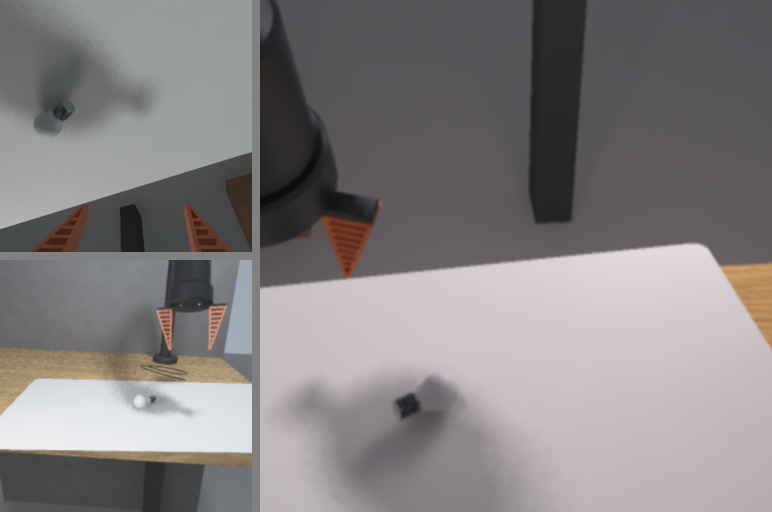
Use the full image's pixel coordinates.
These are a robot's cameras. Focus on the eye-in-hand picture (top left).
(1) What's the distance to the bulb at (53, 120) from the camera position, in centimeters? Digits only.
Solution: 26.0
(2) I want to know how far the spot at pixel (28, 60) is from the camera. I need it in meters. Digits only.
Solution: 0.246
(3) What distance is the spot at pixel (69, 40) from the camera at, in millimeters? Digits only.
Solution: 235
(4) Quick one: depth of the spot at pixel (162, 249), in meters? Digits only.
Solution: 2.244
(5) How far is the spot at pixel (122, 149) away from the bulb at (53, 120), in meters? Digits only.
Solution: 0.098
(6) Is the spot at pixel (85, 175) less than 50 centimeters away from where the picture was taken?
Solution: yes
